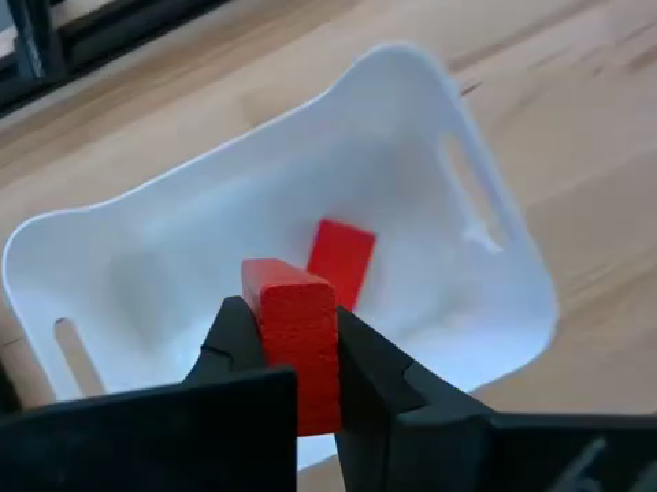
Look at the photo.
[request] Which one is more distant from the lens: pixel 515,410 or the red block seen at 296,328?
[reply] Pixel 515,410 lies farther out.
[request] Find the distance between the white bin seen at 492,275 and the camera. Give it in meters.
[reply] Roughly 0.258 m from the viewpoint.
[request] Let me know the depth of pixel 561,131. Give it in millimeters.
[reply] Looks like 261 mm.
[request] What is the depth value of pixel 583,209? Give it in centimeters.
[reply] The depth is 26.2 cm.
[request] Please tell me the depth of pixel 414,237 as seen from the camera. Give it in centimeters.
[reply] 25.5 cm from the camera.
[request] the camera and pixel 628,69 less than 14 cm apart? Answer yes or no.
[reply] no
